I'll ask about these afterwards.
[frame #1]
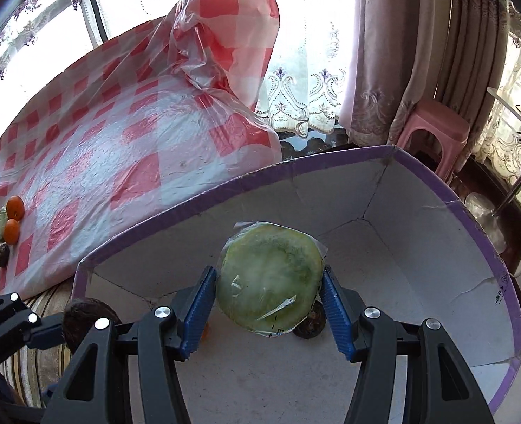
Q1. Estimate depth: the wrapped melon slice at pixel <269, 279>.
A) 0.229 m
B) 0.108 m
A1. B)

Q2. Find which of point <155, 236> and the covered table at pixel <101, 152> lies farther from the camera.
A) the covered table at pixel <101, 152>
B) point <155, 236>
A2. A)

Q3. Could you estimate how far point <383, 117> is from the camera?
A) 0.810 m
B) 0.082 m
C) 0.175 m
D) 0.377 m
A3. A)

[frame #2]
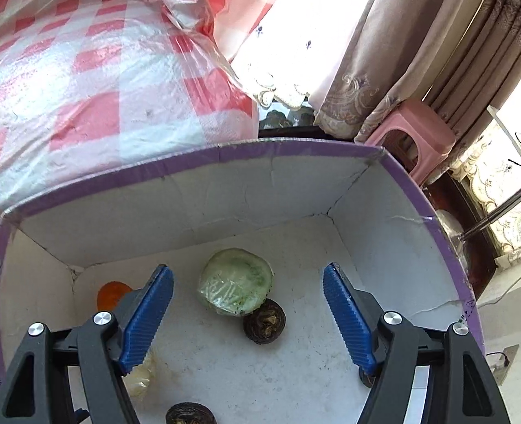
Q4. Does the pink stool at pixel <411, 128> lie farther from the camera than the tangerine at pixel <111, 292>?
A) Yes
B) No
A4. A)

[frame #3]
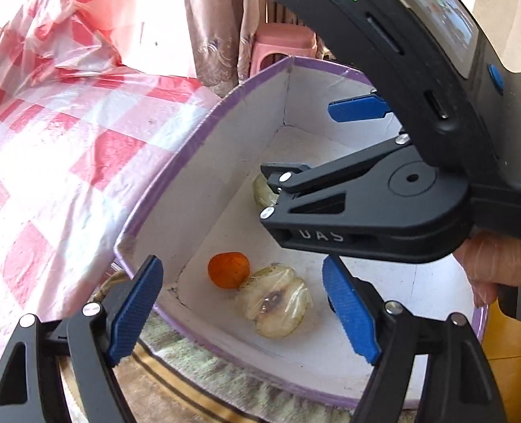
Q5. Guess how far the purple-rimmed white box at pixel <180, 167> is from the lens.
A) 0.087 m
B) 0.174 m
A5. B)

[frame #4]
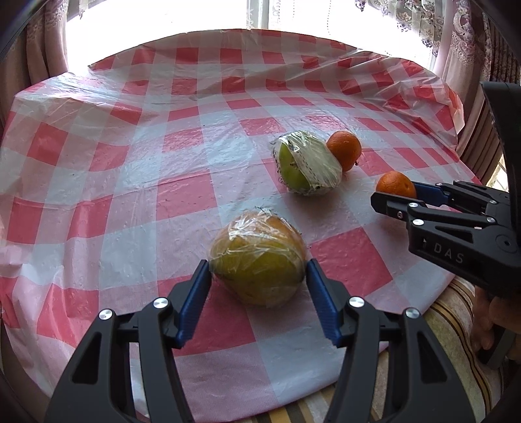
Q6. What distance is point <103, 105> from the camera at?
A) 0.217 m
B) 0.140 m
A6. A)

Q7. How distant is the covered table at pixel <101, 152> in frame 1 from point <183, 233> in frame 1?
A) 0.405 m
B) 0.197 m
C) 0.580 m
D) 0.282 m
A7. B)

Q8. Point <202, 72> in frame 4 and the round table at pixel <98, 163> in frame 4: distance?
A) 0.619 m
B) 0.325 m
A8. B)

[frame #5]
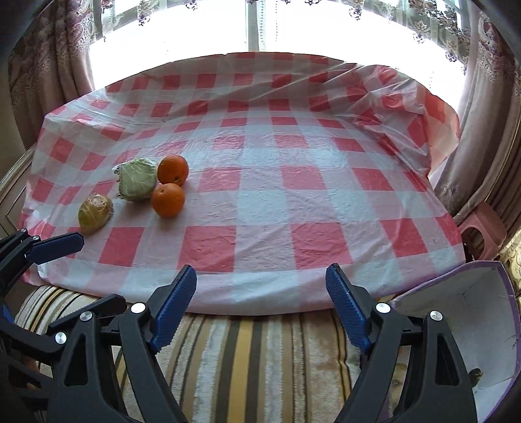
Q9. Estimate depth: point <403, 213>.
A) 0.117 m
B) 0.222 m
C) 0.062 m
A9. B)

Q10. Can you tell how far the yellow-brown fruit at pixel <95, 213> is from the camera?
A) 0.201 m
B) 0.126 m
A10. A)

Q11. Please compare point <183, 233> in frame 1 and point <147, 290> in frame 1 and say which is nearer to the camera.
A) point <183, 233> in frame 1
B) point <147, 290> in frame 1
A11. A)

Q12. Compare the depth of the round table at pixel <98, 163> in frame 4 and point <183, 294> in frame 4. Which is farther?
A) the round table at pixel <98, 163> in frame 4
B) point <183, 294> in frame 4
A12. A)

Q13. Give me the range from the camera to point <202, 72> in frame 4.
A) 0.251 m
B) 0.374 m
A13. B)

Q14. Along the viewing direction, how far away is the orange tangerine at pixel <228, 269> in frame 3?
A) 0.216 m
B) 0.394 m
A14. A)

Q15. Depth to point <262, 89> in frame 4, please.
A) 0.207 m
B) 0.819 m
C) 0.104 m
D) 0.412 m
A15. D)

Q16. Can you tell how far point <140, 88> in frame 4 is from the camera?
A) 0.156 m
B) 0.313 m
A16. B)

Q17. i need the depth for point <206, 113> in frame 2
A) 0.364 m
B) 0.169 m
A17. B)

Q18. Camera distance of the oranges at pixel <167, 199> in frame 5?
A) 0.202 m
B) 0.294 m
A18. A)

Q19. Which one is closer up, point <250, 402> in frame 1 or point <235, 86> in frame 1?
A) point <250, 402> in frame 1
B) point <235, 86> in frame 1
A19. A)

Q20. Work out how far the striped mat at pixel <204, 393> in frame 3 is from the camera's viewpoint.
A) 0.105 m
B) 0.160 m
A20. A)

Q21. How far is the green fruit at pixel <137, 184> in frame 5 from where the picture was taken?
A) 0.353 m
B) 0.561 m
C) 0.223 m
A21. C)

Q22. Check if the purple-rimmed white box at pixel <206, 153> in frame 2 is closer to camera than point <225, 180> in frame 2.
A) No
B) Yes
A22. B)

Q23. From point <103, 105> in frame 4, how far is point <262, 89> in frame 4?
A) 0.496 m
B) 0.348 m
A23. B)

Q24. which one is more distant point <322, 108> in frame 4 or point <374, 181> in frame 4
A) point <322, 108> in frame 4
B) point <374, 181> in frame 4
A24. A)

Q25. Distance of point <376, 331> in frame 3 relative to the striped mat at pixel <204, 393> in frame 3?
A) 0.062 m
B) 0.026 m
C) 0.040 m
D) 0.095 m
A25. D)

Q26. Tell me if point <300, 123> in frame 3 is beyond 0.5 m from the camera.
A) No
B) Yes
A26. A)

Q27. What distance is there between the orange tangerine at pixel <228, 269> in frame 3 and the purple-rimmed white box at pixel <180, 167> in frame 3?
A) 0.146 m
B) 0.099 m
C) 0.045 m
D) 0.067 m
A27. B)

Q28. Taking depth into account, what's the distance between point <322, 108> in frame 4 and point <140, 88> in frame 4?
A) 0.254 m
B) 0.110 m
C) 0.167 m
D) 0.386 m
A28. D)

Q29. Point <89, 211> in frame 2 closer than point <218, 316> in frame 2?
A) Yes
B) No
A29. A)

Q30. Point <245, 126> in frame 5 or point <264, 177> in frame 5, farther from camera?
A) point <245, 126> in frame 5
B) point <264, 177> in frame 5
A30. A)

